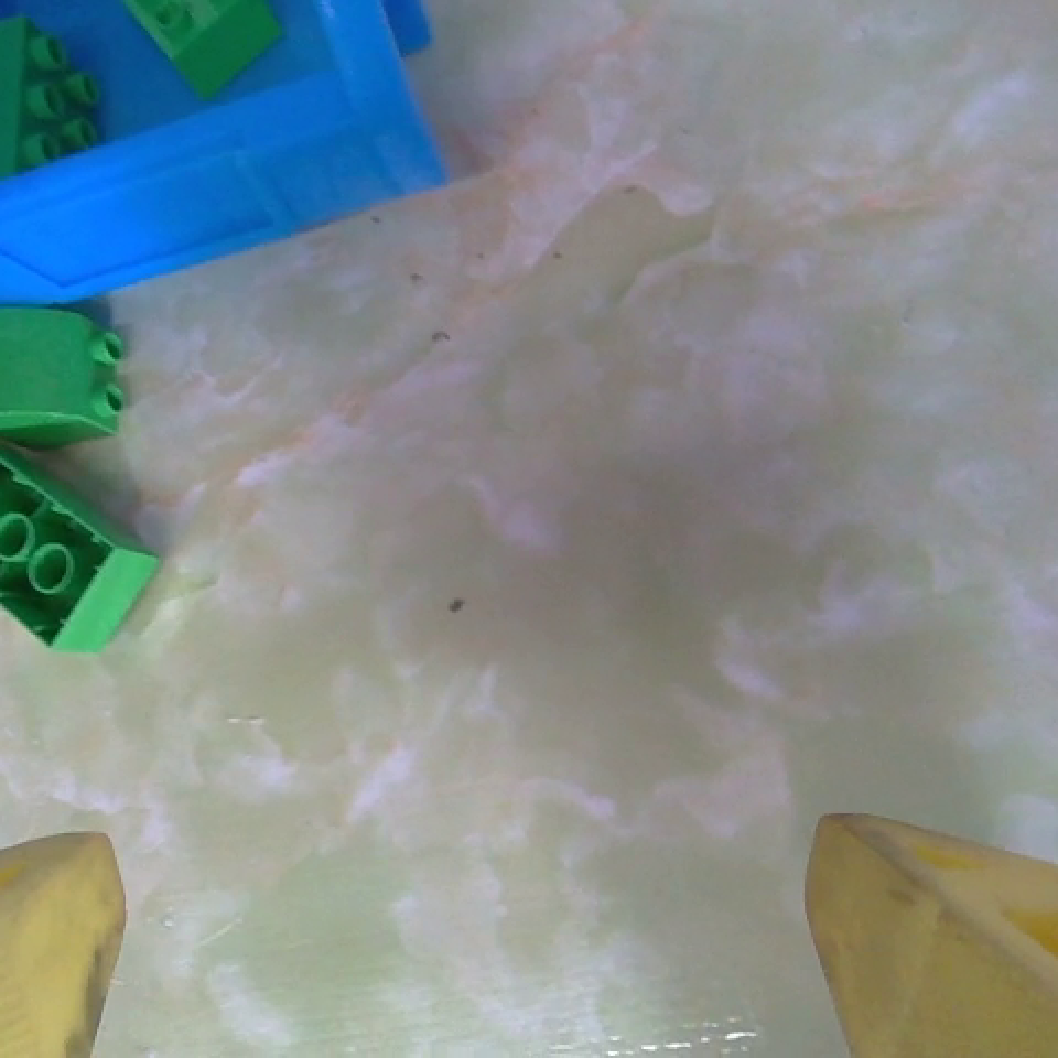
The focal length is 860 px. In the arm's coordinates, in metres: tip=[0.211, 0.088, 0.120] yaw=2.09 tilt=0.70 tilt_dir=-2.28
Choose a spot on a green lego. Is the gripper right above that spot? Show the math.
Green lego: at (36, 549)
Going straight down, the gripper lands at: (597, 785)
Offset right in the image ≈ -0.141 m
Offset up in the image ≈ 0.062 m
Image right, in the arm's axes = (cos(yaw), sin(yaw)) = (cos(2.09), sin(2.09)) = (-0.496, 0.868)
Image up, in the arm's axes = (-sin(yaw), cos(yaw)) = (-0.868, -0.496)
Move = offset right · image right + offset up · image up = -0.141 · (-0.496, 0.868) + 0.062 · (-0.868, -0.496) = (0.016, -0.153) m
Target = tip + move = (0.211, 0.088) + (0.016, -0.153) = (0.227, -0.065) m
Distance to move = √(0.016² + (-0.153)²) = 0.154 m
Lined up (within 0.02 m)? 0.154 ≥ 0.02, so no
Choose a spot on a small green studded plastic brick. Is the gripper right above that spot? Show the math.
Small green studded plastic brick: at (36, 369)
Going straight down, the gripper lands at: (597, 785)
Offset right in the image ≈ -0.142 m
Offset up in the image ≈ 0.112 m
Image right, in the arm's axes = (cos(yaw), sin(yaw)) = (cos(2.09), sin(2.09)) = (-0.496, 0.868)
Image up, in the arm's axes = (-sin(yaw), cos(yaw)) = (-0.868, -0.496)
Move = offset right · image right + offset up · image up = -0.142 · (-0.496, 0.868) + 0.112 · (-0.868, -0.496) = (-0.027, -0.179) m
Target = tip + move = (0.211, 0.088) + (-0.027, -0.179) = (0.184, -0.091) m
Distance to move = √((-0.027)² + (-0.179)²) = 0.181 m
Lined up (within 0.02 m)? 0.181 ≥ 0.02, so no
